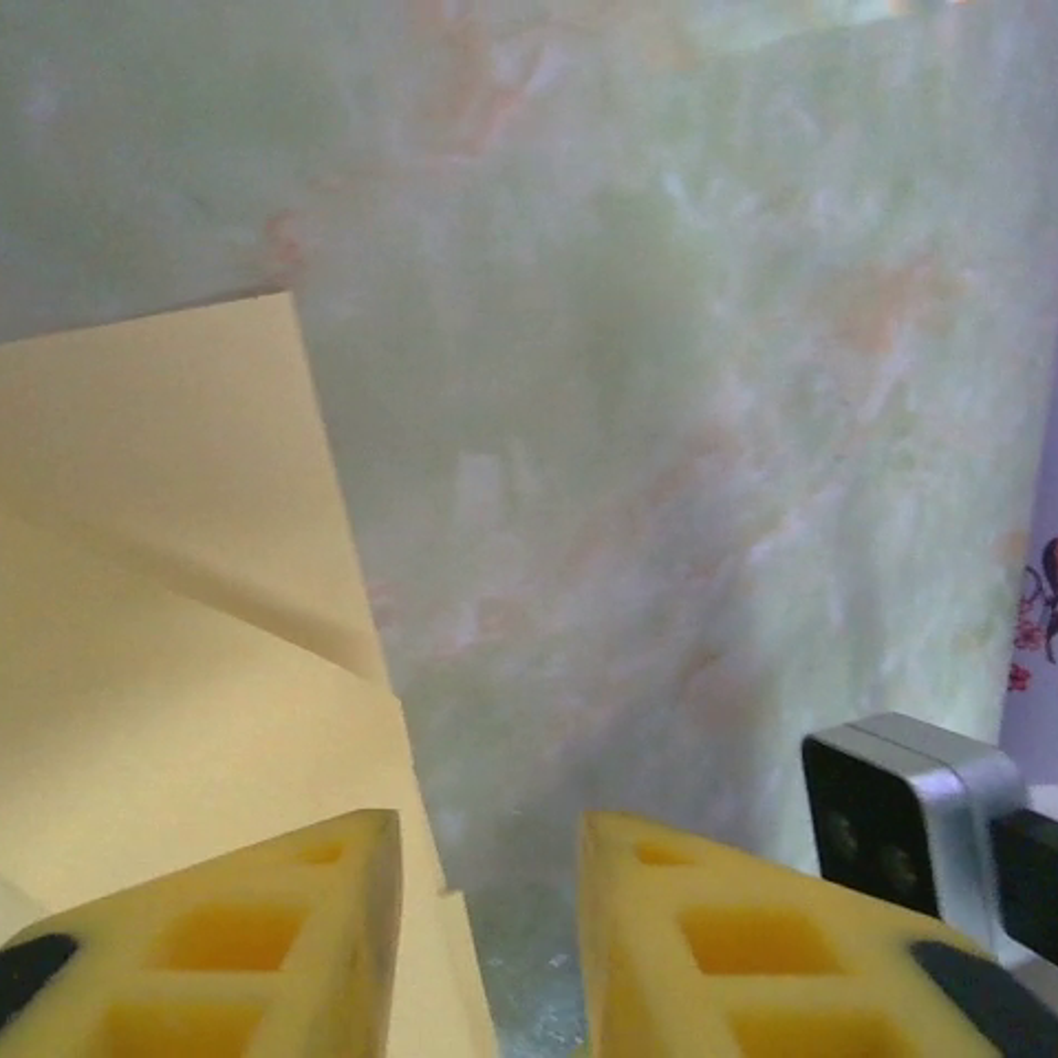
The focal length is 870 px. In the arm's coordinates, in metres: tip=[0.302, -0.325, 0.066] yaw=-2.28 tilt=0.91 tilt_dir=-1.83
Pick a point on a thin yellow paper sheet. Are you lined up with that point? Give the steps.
Thin yellow paper sheet: pixel (78, 721)
Spot straight below the gripper: (232, 690)
Offset right in the picture ≈ -0.023 m
Offset up in the picture ≈ 0.001 m
Picture right, in the arm's axes = (cos(yaw), sin(yaw)) = (cos(-2.28), sin(-2.28)) = (-0.651, -0.759)
Picture up, in the arm's axes = (-sin(yaw), cos(yaw)) = (0.759, -0.651)
Move = offset right × picture right + offset up × picture up = -0.023 × (-0.651, -0.759) + 0.001 × (0.759, -0.651) = (0.016, 0.017) m
Goal = tip + move = (0.302, -0.325) + (0.016, 0.017) = (0.318, -0.308) m
Length of the move = √(0.016² + 0.017²) = 0.023 m
Lined up (within 0.02 m)? 0.023 ≥ 0.02, so no
